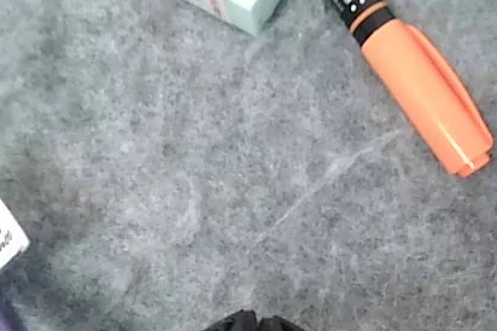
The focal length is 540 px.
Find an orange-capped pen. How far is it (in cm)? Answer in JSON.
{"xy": [414, 70], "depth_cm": 13.7}
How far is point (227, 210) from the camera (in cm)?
14.5
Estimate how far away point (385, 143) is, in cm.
14.7
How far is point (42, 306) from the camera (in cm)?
14.2
